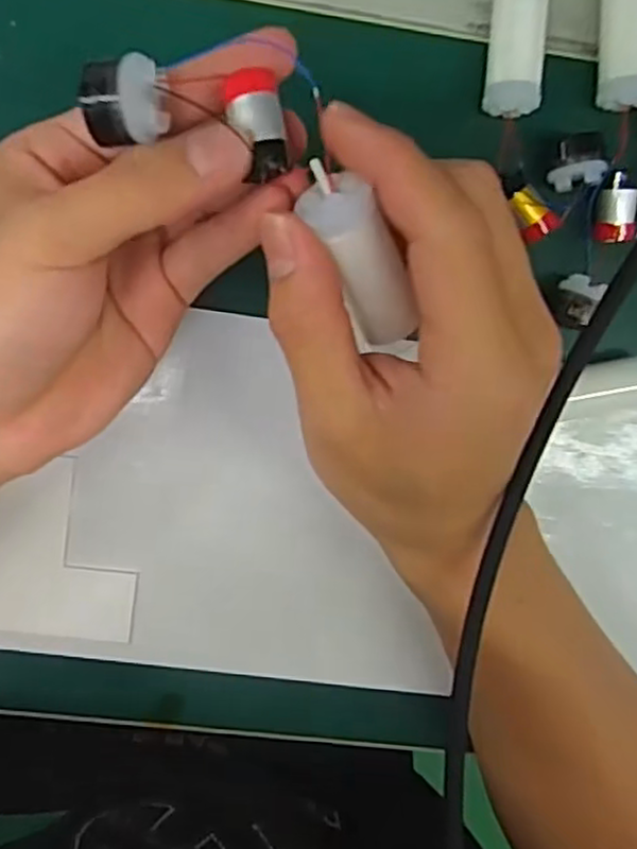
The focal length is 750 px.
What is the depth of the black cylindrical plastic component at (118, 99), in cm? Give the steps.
Opposite edges: (127, 52), (127, 146)
True size ≈ 2.5 cm
Apparent size = 146 - 52 = 94 px
Depth = focal length * true size / apparent size = 750 * 2.5 / 94 = 19.9 cm
